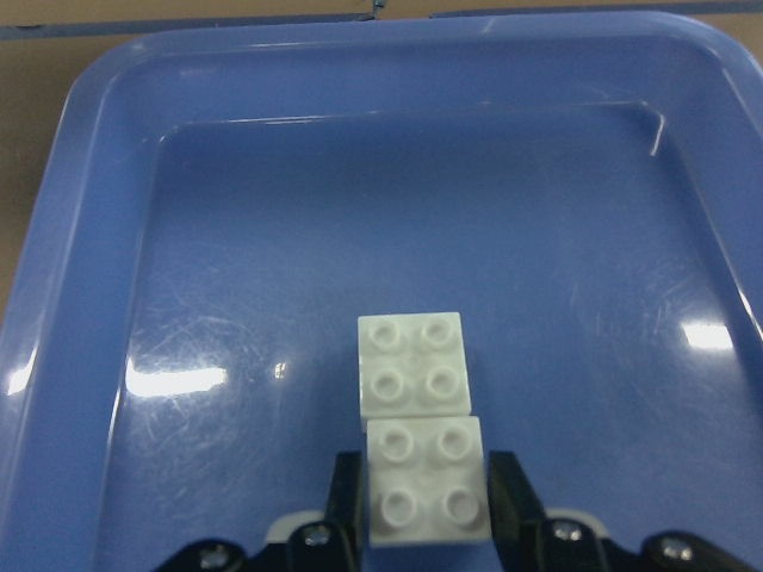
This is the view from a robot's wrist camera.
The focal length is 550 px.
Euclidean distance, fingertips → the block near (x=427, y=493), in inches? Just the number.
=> 0.6
